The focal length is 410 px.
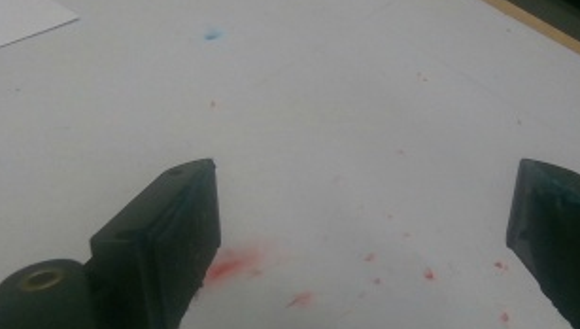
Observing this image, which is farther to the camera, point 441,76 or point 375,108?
point 441,76

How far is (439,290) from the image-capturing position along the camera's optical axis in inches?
6.57

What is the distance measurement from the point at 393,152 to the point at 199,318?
12.9 centimetres

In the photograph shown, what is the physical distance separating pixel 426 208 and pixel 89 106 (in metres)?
0.16

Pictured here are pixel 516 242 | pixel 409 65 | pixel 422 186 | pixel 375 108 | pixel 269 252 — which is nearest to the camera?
pixel 516 242

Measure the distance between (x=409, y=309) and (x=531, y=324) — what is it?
0.06 meters

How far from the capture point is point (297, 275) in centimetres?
15.9

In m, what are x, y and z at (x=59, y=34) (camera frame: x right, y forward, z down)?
(-0.115, 0.220, -0.065)

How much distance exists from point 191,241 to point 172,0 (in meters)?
0.22

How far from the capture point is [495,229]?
0.643 feet

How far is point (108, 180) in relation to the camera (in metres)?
0.17

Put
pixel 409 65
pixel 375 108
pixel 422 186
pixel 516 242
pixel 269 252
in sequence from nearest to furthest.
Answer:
pixel 516 242, pixel 269 252, pixel 422 186, pixel 375 108, pixel 409 65

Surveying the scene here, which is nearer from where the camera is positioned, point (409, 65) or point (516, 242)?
point (516, 242)

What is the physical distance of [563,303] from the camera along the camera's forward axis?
0.253ft

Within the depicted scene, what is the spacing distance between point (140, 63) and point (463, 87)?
0.669ft

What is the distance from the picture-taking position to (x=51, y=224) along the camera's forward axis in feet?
0.50

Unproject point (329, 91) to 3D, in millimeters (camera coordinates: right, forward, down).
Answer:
(23, 238, -42)

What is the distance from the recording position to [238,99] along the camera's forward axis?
0.714 feet

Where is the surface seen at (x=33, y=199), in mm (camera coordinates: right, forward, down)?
(-92, 158, 13)

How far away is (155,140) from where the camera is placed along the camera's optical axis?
0.617ft

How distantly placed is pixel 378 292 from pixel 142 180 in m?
0.10

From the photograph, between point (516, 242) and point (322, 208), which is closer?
point (516, 242)

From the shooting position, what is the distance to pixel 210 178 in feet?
0.32
